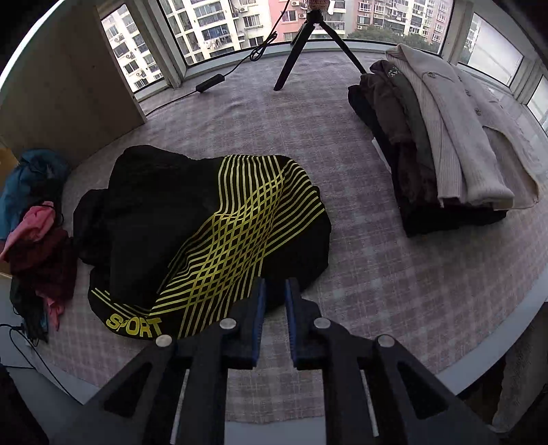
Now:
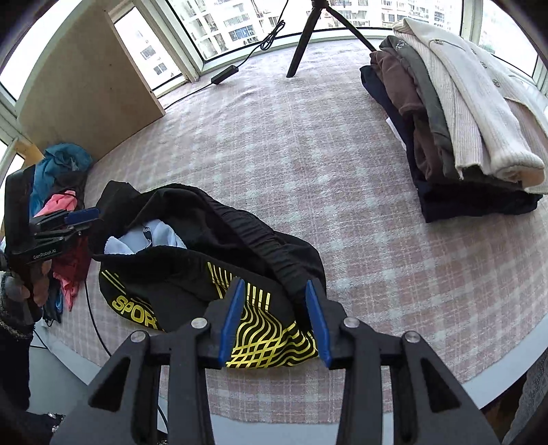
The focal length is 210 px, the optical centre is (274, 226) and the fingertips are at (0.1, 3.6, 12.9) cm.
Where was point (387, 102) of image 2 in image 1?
[375, 126]
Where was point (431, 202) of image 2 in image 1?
[411, 220]
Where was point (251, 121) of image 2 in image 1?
[241, 136]
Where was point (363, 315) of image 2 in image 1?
[357, 319]
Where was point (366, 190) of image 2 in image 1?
[355, 209]
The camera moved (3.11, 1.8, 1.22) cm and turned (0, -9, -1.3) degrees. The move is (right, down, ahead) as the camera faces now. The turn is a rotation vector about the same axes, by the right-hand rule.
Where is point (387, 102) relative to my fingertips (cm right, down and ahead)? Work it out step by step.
Same point in image 1: (375, 126)
Lens distortion: too large to triangulate
Depth by eye ~ 19.8 cm
Right of the camera ~ 14.0 cm
Down from the camera ~ -15.4 cm
From the fingertips = (right, down, depth) - fingertips = (14.0, -15.4, 19.8) - (0.1, 3.6, 12.9) = (13.9, -19.0, 6.9) cm
Is that point where the fingertips would close? no
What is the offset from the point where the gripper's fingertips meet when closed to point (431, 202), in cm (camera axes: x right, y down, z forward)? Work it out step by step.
Same point in image 1: (411, 220)
Lens distortion: too large to triangulate
Depth by eye ~ 15.2 cm
Right of the camera ~ 14.4 cm
Down from the camera ~ -2.2 cm
From the fingertips = (right, down, depth) - fingertips = (14.4, -2.2, 15.2) - (0.1, 3.6, 12.9) = (14.3, -5.8, 2.3) cm
Is that point where the fingertips would close? no
